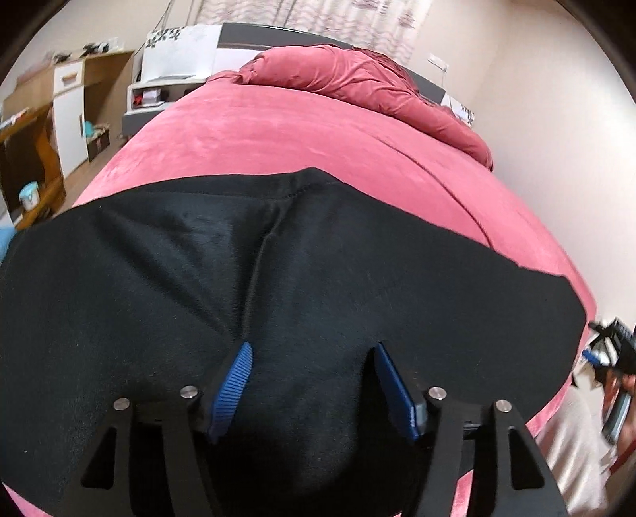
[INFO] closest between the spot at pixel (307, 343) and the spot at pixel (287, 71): the spot at pixel (307, 343)
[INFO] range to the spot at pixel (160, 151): 10 inches
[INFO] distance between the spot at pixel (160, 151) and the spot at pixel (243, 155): 5 inches
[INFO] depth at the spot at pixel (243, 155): 11 inches
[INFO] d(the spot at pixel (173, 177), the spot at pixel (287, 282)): 8 inches
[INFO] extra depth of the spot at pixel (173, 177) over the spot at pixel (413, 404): 6 inches
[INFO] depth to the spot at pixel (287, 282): 5 inches
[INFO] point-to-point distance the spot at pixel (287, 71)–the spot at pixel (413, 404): 46 inches
